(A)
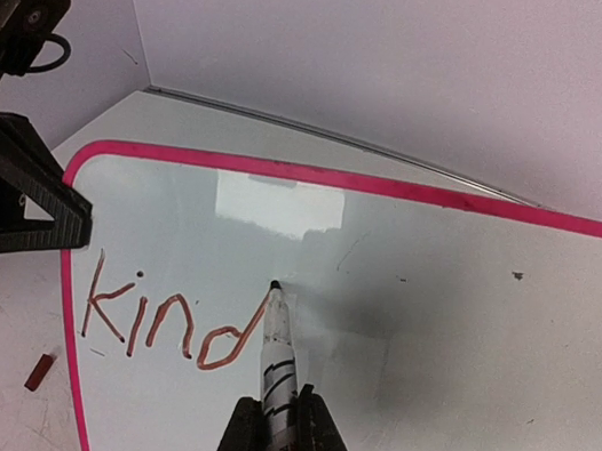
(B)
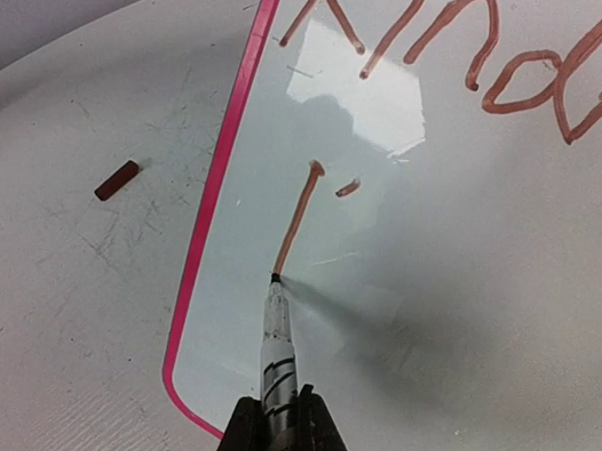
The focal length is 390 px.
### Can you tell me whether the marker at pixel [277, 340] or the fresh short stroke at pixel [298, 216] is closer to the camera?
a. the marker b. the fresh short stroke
a

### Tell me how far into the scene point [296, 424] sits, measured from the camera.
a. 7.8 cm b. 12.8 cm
a

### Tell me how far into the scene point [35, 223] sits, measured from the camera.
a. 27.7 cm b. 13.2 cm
a

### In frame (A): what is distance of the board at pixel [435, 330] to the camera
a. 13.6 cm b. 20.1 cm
a

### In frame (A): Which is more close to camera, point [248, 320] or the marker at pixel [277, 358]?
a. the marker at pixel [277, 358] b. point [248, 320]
a

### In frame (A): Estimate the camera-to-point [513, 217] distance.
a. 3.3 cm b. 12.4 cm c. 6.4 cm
b

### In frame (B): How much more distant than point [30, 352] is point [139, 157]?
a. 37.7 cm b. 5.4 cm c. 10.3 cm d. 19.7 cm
c

